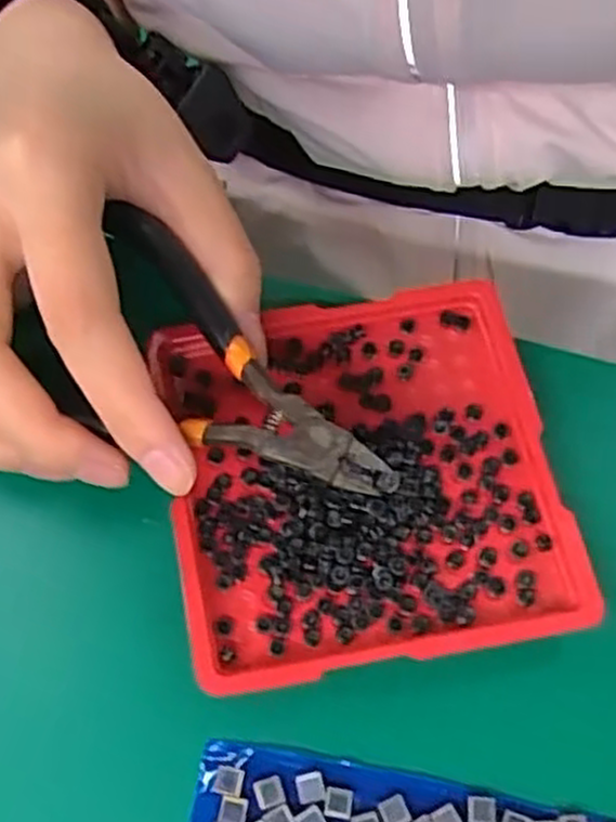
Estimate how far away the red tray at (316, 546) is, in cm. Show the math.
Opposite edges: (182, 602), (580, 529)
Actual size ≈ 10.7 cm
Apparent size = sqrt((580 - 182)^2 + (602 - 529)^2) = 405 px
Focal length ≈ 850 px
Distance from the camera = focal length * actual size / apparent size = 850 * 10.7 / 405 = 22.5 cm
